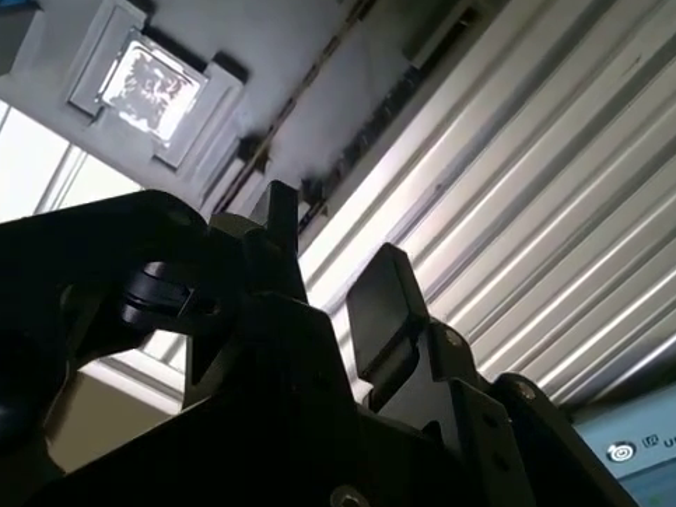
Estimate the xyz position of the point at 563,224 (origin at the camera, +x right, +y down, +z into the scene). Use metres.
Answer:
(0.119, -0.015, 0.299)

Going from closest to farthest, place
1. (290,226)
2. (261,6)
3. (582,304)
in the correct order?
(290,226), (261,6), (582,304)

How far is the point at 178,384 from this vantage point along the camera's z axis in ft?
1.108

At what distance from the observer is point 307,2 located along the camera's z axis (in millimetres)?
231

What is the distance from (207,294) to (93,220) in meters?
0.023

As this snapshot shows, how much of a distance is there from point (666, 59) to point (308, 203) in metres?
0.178

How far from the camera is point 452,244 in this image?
0.988 ft

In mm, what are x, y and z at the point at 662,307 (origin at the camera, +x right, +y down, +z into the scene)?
(189, 31, 329)

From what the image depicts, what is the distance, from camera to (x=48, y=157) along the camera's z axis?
265 mm

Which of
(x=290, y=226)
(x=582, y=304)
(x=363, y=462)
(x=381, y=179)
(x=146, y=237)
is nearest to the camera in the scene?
(x=363, y=462)

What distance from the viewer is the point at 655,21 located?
25.2cm

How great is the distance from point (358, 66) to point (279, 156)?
0.179 feet

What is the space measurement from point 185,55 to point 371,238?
12.9cm

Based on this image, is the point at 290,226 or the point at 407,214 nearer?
the point at 290,226

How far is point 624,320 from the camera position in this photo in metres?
0.332

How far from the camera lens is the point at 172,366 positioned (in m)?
0.331

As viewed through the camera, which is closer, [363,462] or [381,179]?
[363,462]

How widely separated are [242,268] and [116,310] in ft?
0.078

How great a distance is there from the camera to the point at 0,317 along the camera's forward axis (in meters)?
0.068

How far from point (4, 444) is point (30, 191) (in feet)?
0.810

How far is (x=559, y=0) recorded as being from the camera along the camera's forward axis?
0.246 meters

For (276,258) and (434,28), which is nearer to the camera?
(276,258)

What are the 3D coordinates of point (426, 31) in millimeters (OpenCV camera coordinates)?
(38, -95, 239)
